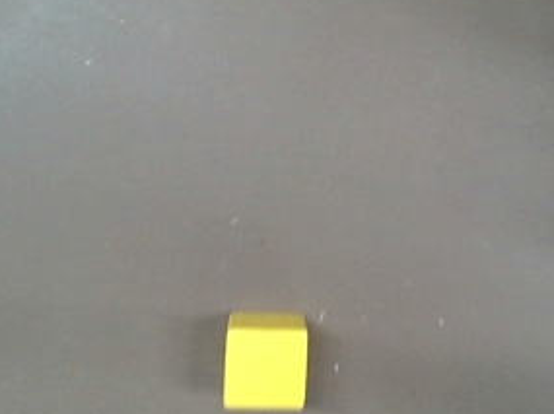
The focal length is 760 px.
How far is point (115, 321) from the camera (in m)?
0.504
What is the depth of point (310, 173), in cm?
50.3
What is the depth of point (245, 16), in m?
0.496
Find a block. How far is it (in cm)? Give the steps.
Position in the image: (267, 362)
Edges: (224, 361), (310, 361)
Size in the image = 310 - 224 = 86 px
Physical size ≈ 5.2 cm
Distance from the camera = focal length * physical size / size in the image = 760 * 5.2 / 86 = 46.0 cm
